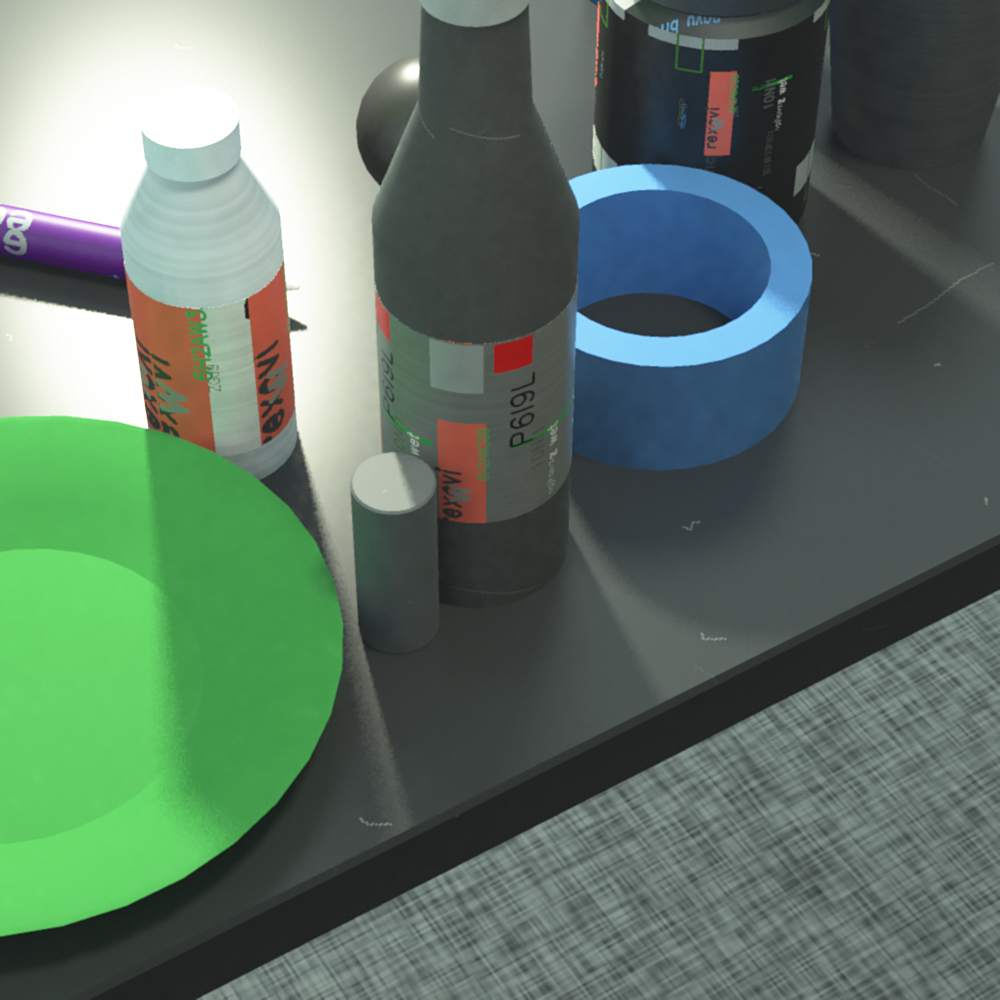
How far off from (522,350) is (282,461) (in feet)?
0.484

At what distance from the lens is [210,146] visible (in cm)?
74.3

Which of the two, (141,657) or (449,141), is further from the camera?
(141,657)

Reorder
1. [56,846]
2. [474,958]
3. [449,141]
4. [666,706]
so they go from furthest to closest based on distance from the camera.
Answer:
[474,958] → [666,706] → [56,846] → [449,141]

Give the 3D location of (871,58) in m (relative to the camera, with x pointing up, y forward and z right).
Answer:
(0.162, 0.914, 0.137)

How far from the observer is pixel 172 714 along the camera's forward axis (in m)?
0.760

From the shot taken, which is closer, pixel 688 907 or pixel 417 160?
pixel 417 160

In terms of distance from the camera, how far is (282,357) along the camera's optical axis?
31.87 inches

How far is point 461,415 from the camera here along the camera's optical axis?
2.405ft

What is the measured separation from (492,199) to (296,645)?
161 millimetres

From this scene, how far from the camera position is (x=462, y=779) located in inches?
29.46

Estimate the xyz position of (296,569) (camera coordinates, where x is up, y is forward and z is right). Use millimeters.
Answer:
(-22, 781, -64)

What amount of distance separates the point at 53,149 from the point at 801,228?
28.7 cm

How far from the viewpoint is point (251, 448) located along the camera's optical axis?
32.37 inches

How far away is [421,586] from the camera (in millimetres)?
763

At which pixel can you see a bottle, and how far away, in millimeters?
[209,286], 767 millimeters

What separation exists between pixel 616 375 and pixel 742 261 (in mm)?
86

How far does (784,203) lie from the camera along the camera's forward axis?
90.0 centimetres
